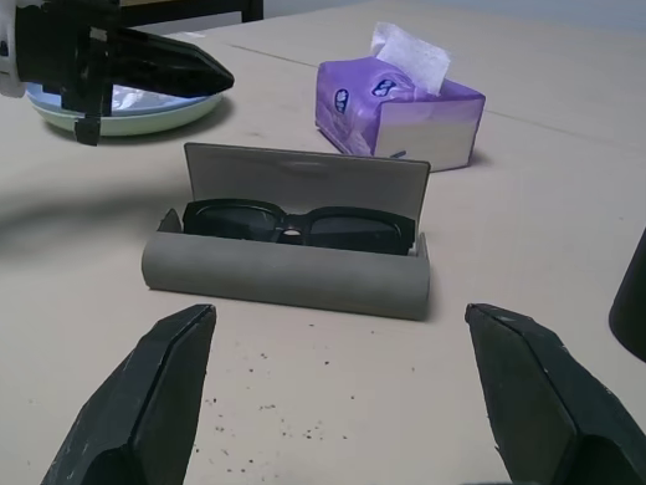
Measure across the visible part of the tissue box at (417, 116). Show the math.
Physical size ≈ 14.4 cm
Opposite edges: (317, 96), (478, 129)
Apparent size = √((478 − 317)² + (129 − 96)²) = 164 px
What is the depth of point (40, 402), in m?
0.205
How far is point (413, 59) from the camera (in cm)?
38.7
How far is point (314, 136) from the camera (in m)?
0.463
